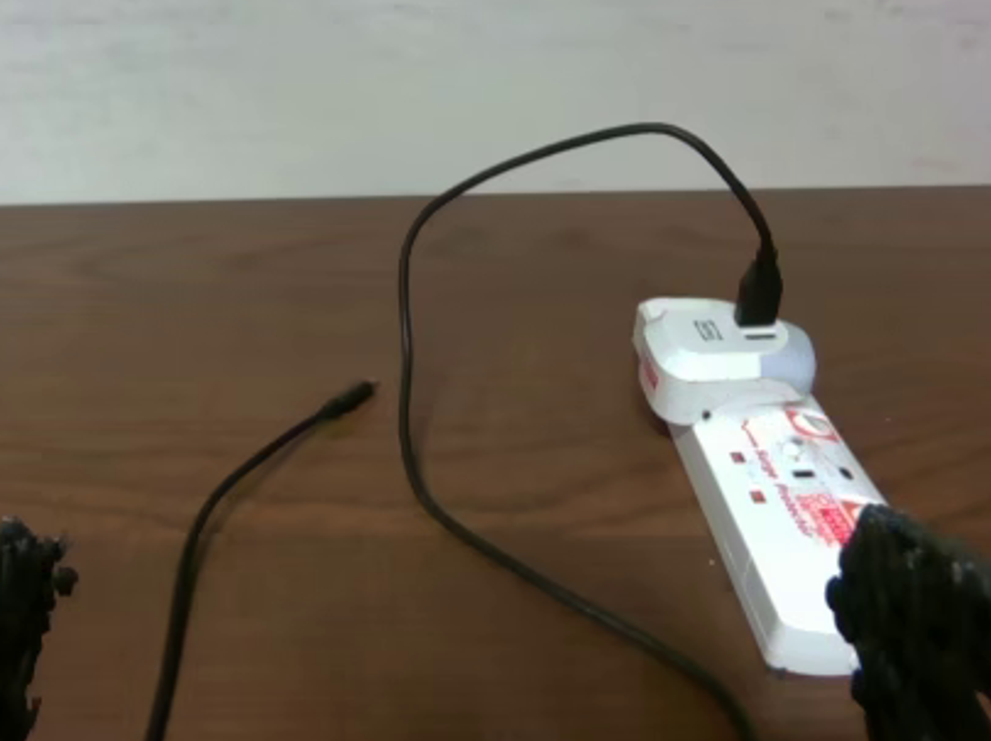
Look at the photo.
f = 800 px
Q1. How far is the white adapter @ 784,490 laterally from where the fingertips are? Reply in plain English.
A1. Roughly 0.137 m right for the white adapter @ 784,490.

Q2. To center the gripper on the black plug @ 757,311, go left or right? Reply in plain English.
A2. The black plug @ 757,311? right.

